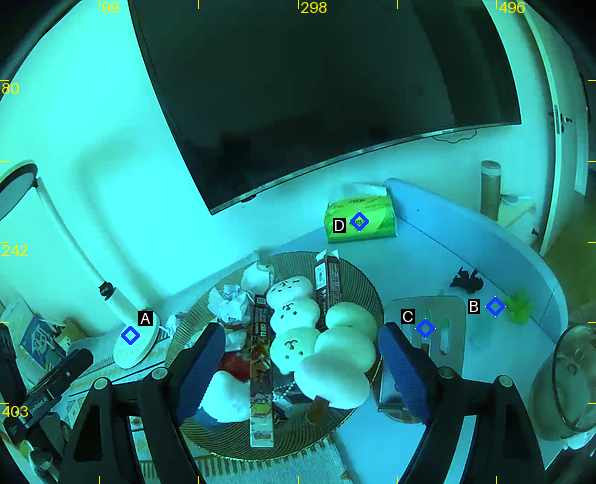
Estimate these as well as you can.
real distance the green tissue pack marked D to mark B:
0.270 metres
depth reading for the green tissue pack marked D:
0.399 metres
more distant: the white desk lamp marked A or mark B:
the white desk lamp marked A
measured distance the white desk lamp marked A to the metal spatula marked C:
0.561 metres
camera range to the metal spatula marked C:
0.155 metres
